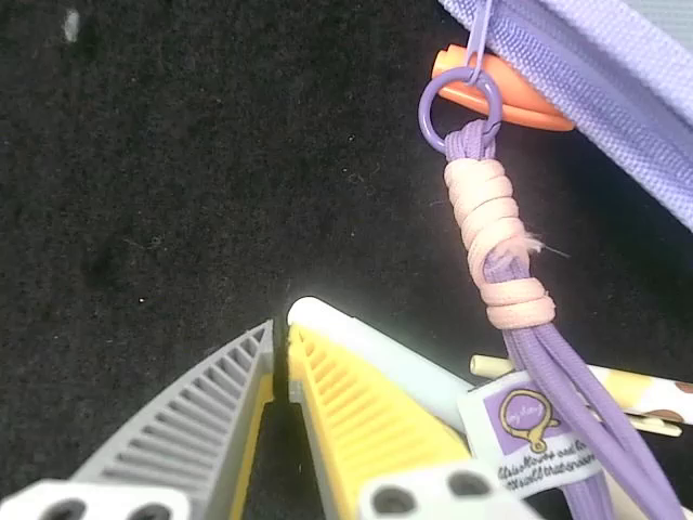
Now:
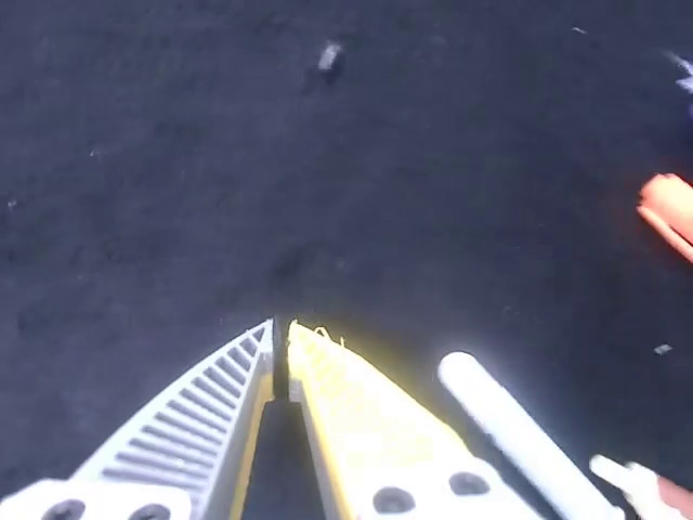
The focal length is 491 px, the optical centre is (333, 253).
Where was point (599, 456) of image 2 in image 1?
[472, 356]
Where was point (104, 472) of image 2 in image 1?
on the gripper
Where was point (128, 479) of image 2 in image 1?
on the gripper
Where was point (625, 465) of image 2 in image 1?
[500, 357]
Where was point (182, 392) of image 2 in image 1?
on the gripper
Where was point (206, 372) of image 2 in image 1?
on the gripper
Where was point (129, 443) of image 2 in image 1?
on the gripper
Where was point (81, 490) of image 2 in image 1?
on the gripper
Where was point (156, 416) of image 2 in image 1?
on the gripper
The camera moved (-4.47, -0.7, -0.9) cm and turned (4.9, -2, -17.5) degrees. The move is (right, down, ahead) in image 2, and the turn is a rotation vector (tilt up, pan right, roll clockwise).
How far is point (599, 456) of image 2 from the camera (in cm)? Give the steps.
Same point in image 1: (472, 356)
Lens distortion: small
Without the rotation = (472, 356) rotated by (-4.9, 2, 17.5) degrees = (449, 443)
Parallax in x = 449 - 599 = -150 px
Pixels from centre = 449 - 333 = 116 px
Depth = (focal length * move right - pixels from centre * move ahead) / parallax = (491 * (-4.47) - 116 * (-0.9)) / (-150) = (-2194.77 - (-104.4)) / (-150) = -2090.37 / (-150) = 13.9 cm
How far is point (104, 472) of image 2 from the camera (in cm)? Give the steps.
Same point in image 1: it moves with the camera, so can't triangulate
Depth ~ 7.7 cm
